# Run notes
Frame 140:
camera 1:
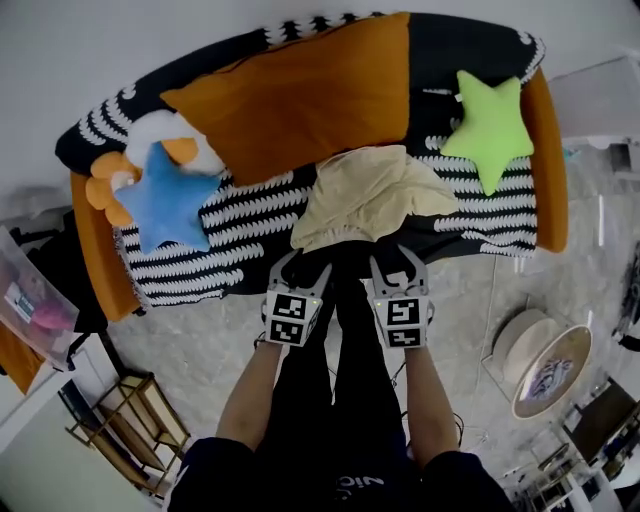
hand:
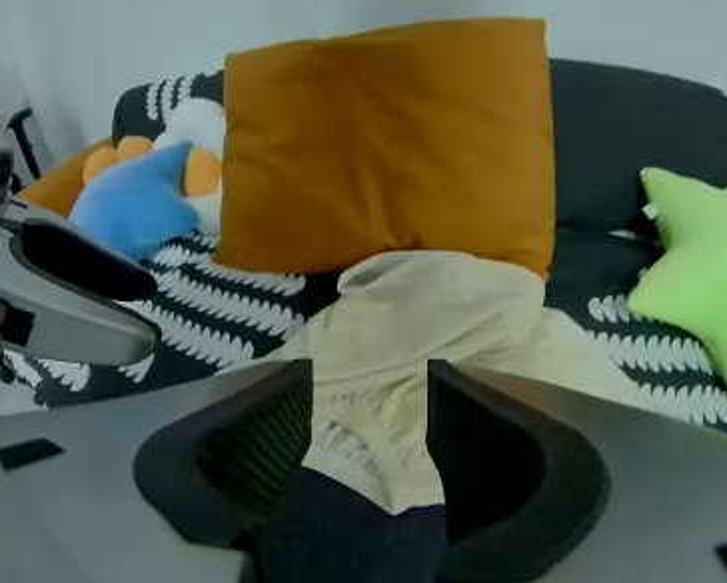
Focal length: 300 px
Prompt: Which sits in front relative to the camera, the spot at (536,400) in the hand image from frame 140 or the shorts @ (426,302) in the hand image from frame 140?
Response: The spot at (536,400) in the hand image from frame 140

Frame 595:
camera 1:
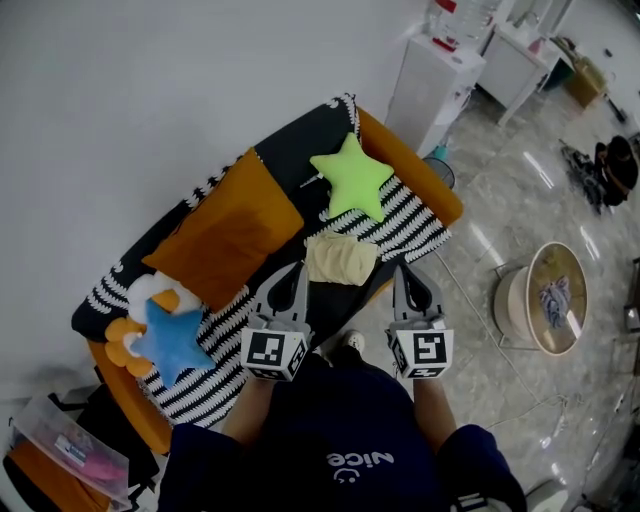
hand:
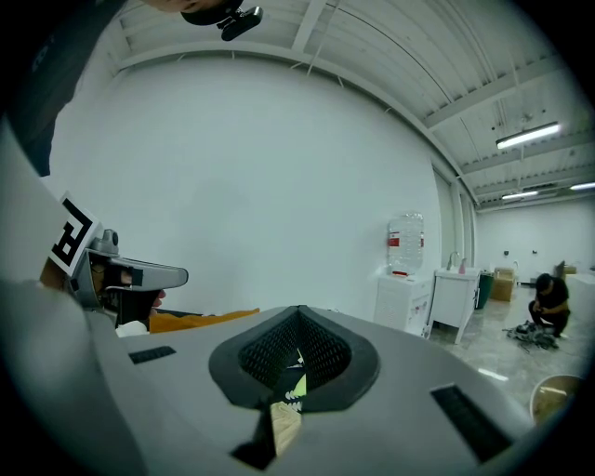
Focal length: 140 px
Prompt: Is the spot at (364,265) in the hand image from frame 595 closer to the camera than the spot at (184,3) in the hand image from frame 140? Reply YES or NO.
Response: NO

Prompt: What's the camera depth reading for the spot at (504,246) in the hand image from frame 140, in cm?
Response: 34.9 centimeters

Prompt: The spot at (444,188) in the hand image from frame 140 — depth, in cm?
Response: 33.3 centimeters

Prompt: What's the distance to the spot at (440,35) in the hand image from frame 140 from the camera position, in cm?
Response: 27.6 centimeters

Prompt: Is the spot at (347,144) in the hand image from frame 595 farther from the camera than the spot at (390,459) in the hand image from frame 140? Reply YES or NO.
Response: YES

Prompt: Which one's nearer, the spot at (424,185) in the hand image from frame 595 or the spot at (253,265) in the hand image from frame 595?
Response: The spot at (253,265) in the hand image from frame 595

